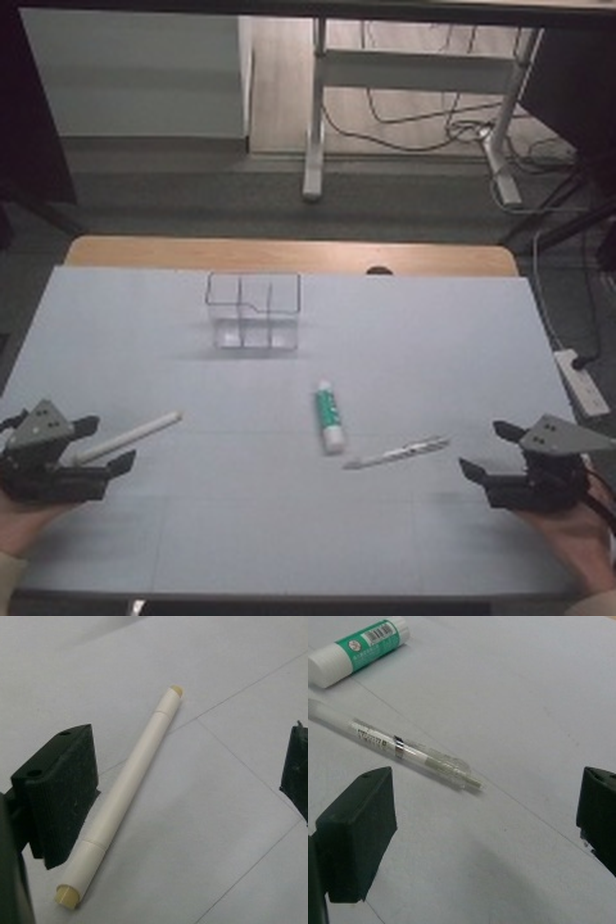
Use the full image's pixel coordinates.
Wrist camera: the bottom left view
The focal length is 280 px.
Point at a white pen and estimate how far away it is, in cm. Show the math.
Position in the image: (125, 789)
Opposite edges: (61, 906), (174, 685)
Apparent size = sqrt((174 - 61)^2 + (906 - 685)^2) = 248 px
Physical size ≈ 14.3 cm
Depth = focal length * physical size / apparent size = 280 * 14.3 / 248 = 16.1 cm
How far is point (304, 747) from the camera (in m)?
0.095
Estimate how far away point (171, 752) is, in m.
0.175
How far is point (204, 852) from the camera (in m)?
0.144
